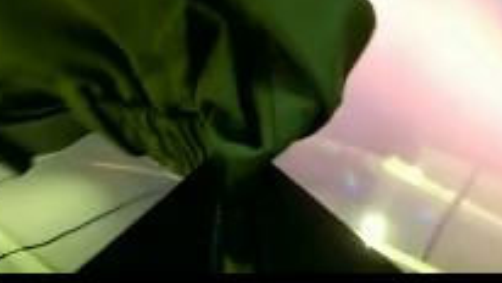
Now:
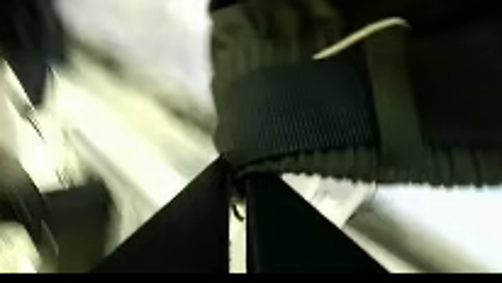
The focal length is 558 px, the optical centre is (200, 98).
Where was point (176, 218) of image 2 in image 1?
on the gripper
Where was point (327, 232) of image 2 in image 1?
on the gripper
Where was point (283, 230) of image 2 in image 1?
on the gripper
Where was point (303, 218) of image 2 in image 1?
on the gripper
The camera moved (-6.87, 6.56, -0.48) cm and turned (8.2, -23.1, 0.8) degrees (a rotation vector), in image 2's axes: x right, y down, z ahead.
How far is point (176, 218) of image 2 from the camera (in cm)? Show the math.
Match in image 1: it moves with the camera, so can't triangulate
Depth: about 12.5 cm
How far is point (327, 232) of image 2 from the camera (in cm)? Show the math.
Match in image 1: it moves with the camera, so can't triangulate
Depth: about 11.9 cm
